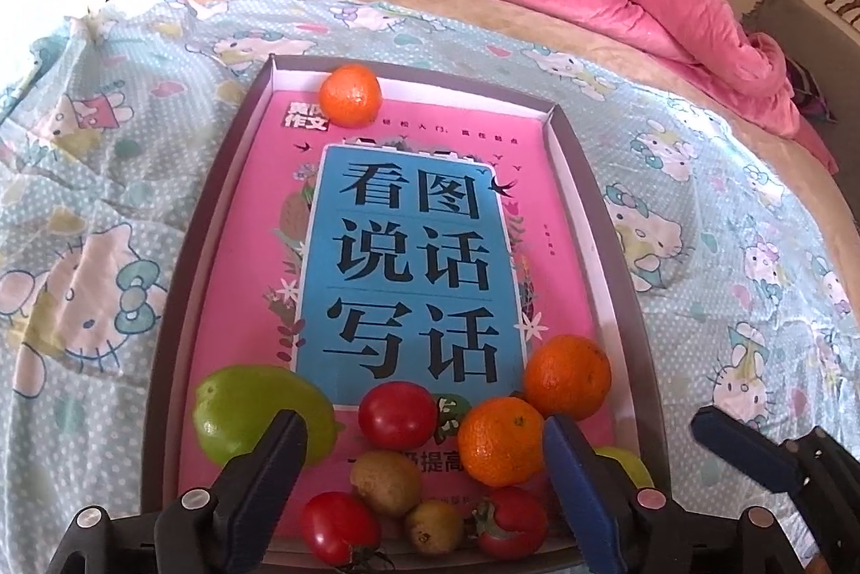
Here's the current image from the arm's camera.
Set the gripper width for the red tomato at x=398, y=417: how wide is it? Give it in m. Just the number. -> 0.031
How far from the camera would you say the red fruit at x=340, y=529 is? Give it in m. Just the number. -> 0.123
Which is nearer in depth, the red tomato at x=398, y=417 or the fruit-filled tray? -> red tomato
